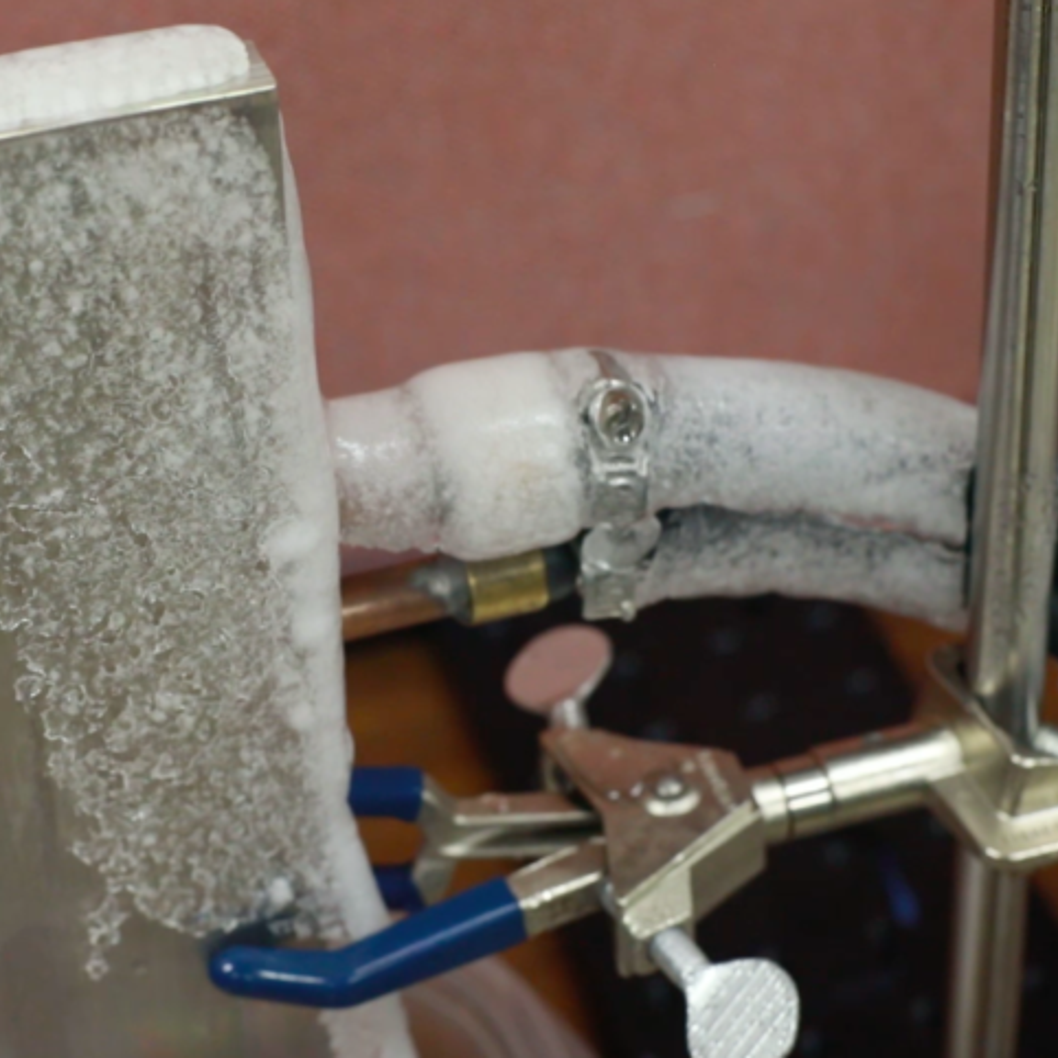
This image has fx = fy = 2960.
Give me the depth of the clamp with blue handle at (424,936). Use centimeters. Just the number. 57.4
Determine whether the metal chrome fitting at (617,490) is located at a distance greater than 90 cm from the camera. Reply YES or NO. NO
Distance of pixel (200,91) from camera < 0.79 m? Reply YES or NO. YES
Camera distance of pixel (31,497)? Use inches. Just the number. 20.6
